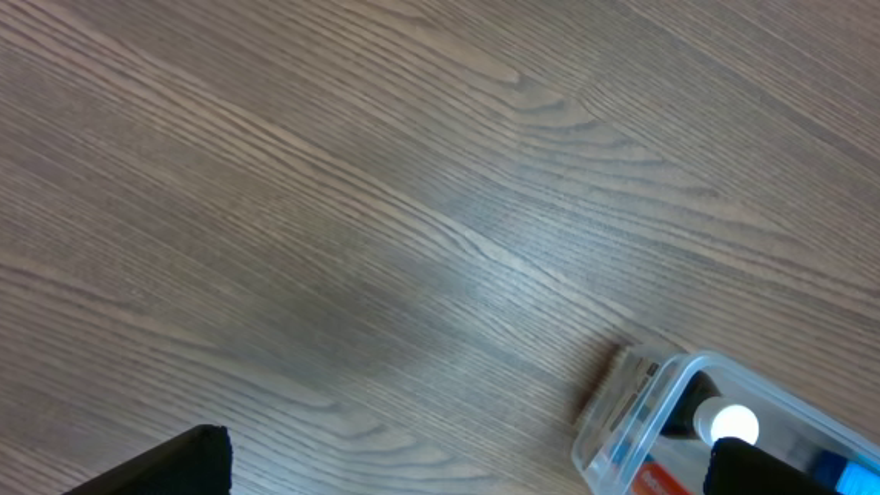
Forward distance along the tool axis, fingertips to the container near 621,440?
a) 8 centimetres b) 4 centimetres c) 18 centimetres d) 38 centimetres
c) 18 centimetres

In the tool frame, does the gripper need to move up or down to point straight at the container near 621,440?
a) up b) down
b) down

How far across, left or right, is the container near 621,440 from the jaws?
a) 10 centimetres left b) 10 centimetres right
b) 10 centimetres right

